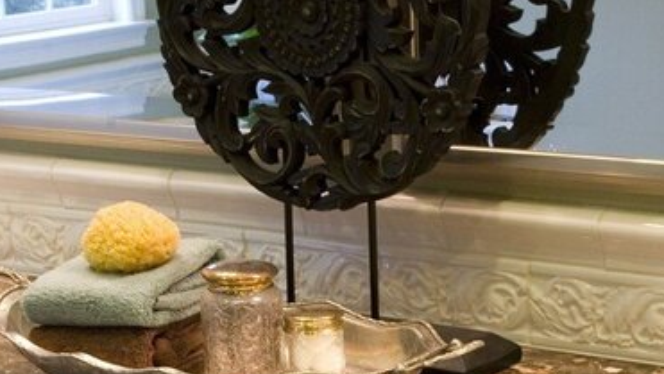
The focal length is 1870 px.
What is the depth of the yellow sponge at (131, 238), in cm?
189.6
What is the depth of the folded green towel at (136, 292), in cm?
187.9
